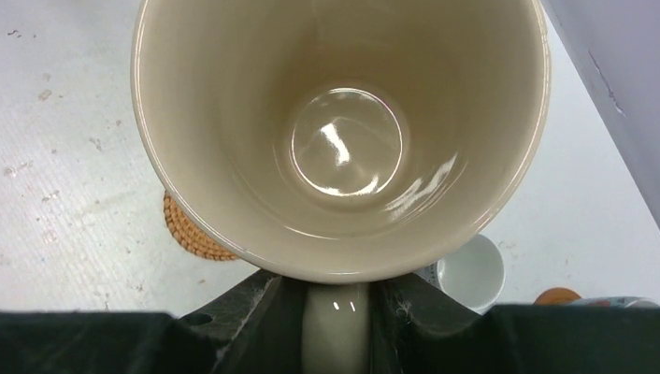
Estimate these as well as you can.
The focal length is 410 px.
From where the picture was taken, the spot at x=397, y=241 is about 9.1 centimetres away.
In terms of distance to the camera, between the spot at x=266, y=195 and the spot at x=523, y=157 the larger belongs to the spot at x=266, y=195.
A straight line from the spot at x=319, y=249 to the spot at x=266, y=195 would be 4.8 centimetres long.
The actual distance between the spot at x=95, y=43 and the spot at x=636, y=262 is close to 67.3 centimetres.
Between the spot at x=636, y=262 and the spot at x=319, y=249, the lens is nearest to the spot at x=319, y=249.
